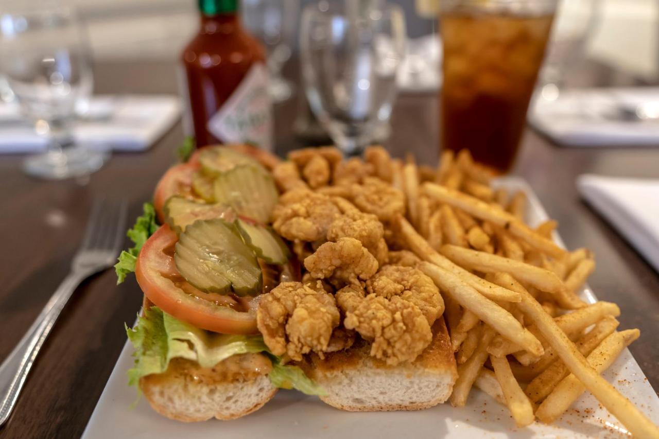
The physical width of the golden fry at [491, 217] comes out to 0.008m.
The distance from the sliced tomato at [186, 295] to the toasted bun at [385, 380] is 0.098m.
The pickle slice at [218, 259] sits 0.322m from the camera.
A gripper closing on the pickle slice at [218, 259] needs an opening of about 0.046m.
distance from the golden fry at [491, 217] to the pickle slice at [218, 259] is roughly 0.155m
